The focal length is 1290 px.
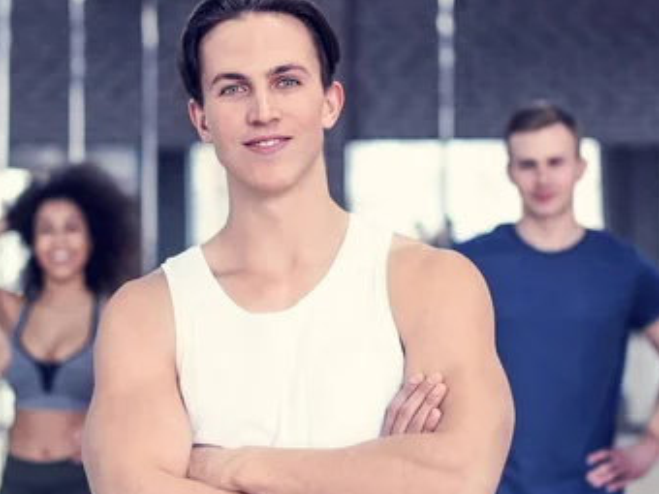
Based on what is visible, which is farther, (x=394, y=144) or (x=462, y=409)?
(x=394, y=144)

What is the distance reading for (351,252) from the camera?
4.86ft

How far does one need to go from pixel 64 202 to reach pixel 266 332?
2182 mm

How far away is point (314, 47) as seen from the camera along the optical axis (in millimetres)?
1456

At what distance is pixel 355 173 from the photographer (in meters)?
9.40

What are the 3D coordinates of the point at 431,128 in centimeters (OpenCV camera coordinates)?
(69, -80, 871)

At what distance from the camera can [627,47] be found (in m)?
8.67

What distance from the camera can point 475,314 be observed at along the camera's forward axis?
1.48 metres

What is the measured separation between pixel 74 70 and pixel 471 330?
23.8ft

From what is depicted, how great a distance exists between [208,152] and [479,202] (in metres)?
2.29

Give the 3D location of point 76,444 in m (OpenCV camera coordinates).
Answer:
(-0.61, 0.48, 3.14)

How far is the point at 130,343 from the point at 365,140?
24.1ft

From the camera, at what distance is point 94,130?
8684mm

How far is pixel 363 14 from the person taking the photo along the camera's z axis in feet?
28.7

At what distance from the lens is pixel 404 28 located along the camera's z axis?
872 centimetres

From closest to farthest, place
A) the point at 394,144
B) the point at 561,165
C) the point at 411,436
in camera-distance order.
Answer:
the point at 411,436
the point at 561,165
the point at 394,144

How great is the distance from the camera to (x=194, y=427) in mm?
1468

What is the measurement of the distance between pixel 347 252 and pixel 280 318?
112 mm

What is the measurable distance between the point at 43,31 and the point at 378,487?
7.66 metres

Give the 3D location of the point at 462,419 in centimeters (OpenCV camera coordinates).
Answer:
(15, 19, 144)

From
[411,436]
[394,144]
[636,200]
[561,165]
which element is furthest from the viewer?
[636,200]

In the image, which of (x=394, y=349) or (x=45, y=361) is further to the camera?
(x=45, y=361)

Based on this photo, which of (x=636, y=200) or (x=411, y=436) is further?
(x=636, y=200)
